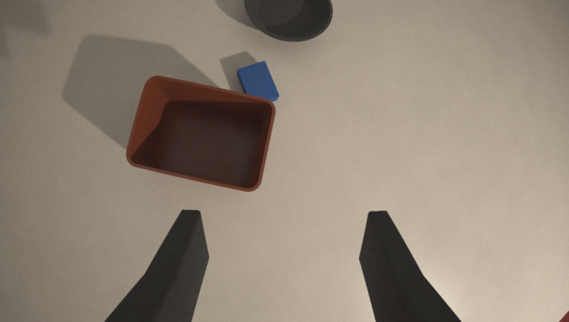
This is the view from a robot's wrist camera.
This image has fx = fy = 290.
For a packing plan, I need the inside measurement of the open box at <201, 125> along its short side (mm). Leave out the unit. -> 60
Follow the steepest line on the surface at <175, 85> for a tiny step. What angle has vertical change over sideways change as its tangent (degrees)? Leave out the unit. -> 90
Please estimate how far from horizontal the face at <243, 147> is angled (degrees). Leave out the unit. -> 0
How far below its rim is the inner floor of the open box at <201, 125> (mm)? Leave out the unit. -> 62
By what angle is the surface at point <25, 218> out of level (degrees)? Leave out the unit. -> 0
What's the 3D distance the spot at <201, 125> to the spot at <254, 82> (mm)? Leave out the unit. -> 59
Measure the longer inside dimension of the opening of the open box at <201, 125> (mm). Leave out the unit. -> 89
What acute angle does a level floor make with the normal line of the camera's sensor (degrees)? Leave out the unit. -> 78
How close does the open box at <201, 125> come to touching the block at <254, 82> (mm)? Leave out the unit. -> 8
